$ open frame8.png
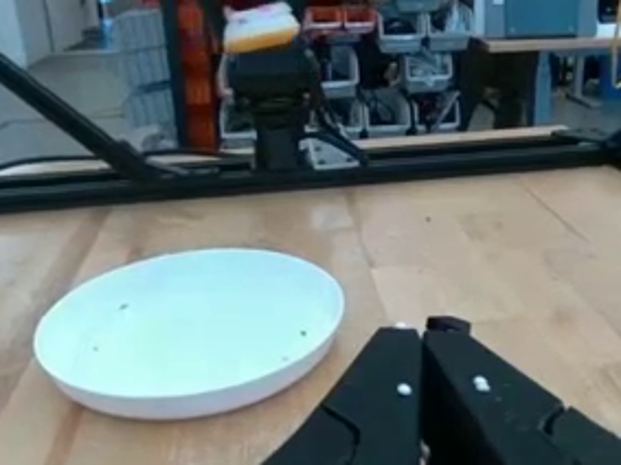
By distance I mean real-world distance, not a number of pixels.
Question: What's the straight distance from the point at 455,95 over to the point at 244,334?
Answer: 2013mm

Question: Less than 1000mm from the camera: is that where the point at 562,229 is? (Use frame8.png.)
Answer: Yes

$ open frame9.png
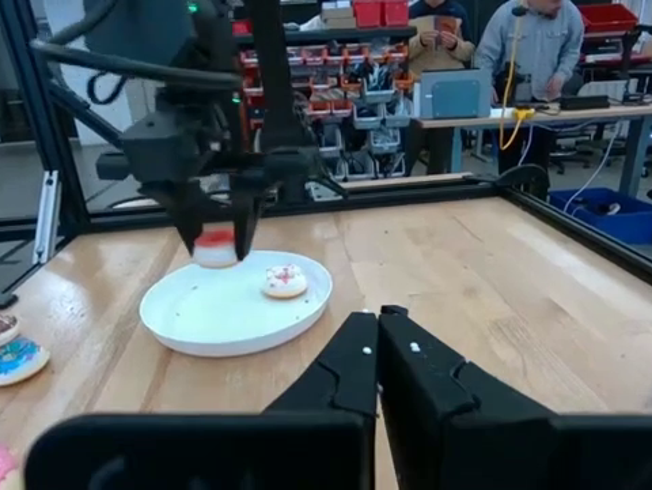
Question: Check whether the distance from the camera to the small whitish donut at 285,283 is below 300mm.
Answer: No

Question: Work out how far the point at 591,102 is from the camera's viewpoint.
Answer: 2410mm

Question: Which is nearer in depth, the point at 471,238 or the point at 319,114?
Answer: The point at 471,238

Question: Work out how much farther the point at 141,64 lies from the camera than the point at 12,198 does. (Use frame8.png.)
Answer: 1958mm

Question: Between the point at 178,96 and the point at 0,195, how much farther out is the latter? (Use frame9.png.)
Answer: 2928mm

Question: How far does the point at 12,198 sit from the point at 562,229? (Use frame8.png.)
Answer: 544mm

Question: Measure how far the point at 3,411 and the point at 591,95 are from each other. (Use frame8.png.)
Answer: 3348mm

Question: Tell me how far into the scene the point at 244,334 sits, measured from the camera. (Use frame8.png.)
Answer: 472mm

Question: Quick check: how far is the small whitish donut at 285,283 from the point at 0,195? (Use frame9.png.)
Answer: 3667mm

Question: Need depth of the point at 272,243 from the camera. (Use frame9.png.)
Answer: 645mm

